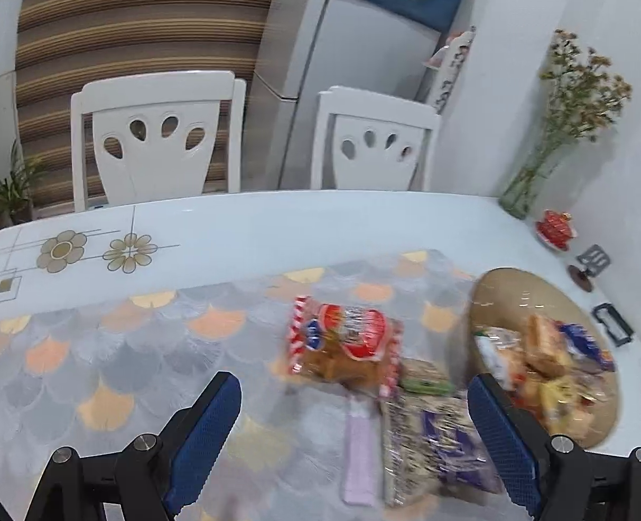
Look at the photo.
[INFO] farther of the point at (202, 504) and the point at (180, 139): the point at (180, 139)
[INFO] the point at (193, 307) depth from viewpoint: 330 millimeters
[INFO] viewer distance to the point at (186, 313): 320 millimeters
[INFO] viewer distance to the point at (335, 424): 264 millimeters
[INFO] deeper of the point at (100, 397) and the point at (583, 61): the point at (583, 61)
[INFO] 3D distance between the point at (180, 139) and the point at (186, 313): 426 millimeters
[INFO] the point at (202, 504) to the point at (583, 61) straight line: 988 millimeters
